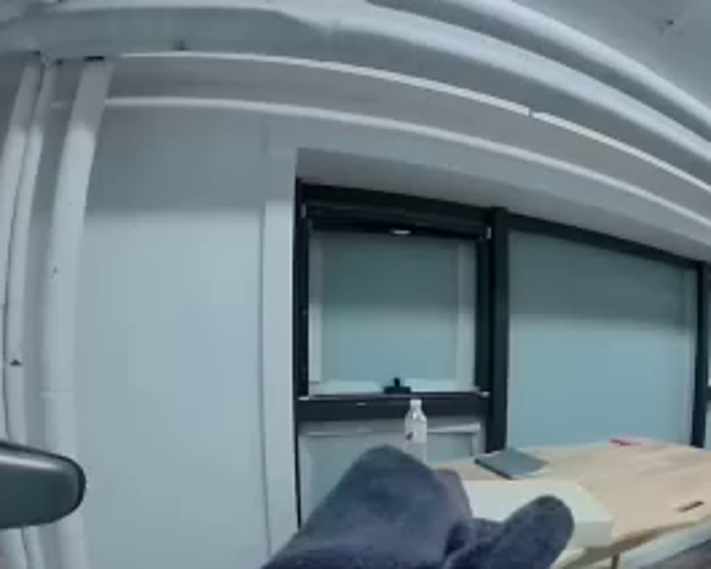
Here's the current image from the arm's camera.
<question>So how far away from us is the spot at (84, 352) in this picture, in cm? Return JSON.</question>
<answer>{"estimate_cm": 115}</answer>
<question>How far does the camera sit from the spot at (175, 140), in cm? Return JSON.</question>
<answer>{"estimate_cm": 134}</answer>
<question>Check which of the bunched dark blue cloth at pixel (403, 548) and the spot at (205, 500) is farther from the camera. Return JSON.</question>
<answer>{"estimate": "spot at (205, 500)"}</answer>
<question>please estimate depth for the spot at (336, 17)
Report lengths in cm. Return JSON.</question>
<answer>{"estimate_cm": 115}</answer>
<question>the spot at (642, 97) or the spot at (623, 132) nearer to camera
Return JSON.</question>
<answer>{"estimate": "spot at (642, 97)"}</answer>
